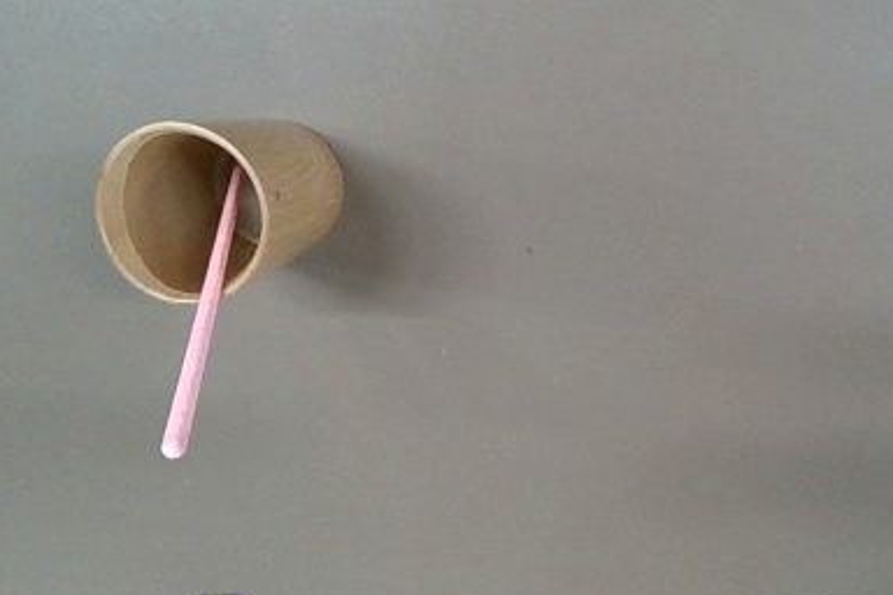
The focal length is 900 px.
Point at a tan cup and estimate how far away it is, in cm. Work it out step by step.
Location: (161, 189)
Opposite edges: (96, 211), (338, 211)
Apparent size = 338 − 96 = 242 px
Real size ≈ 12.6 cm
Depth = focal length × real size ÷ apparent size = 900 × 12.6 ÷ 242 = 46.9 cm
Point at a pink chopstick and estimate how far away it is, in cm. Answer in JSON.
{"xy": [191, 373], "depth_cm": 37.1}
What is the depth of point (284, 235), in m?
0.430
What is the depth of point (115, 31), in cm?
50.7
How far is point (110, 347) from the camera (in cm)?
54.7
